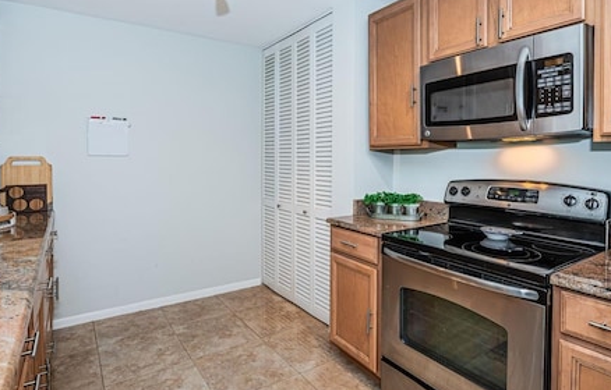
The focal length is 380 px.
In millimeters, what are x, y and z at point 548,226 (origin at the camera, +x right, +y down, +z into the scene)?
(1198, 147, 1955)

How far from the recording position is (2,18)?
2503 millimetres

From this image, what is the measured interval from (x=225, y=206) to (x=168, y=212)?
1.74 ft

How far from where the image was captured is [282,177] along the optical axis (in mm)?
3436

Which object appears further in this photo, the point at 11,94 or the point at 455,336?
the point at 11,94

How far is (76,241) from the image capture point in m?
2.89

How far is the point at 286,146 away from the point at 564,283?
236cm

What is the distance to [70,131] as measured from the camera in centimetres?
280

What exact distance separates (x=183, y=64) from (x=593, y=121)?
2899 mm

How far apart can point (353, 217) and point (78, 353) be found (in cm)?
200

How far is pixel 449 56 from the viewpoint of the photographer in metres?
2.03

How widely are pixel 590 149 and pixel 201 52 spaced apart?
9.53 ft

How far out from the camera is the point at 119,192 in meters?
3.04

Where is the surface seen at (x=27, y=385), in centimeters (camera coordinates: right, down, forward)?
(-81, 55, 112)

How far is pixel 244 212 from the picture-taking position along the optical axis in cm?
371

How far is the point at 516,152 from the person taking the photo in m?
2.13

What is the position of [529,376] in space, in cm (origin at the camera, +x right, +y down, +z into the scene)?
(81, 65, 147)

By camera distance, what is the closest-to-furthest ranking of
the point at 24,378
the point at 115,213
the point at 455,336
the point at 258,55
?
the point at 24,378 → the point at 455,336 → the point at 115,213 → the point at 258,55

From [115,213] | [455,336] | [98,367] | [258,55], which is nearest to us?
[455,336]

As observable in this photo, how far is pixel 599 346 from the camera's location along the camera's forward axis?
1.31 meters

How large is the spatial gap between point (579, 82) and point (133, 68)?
2.95 meters

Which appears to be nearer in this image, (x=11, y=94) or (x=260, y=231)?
(x=11, y=94)

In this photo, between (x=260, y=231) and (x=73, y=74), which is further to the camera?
(x=260, y=231)
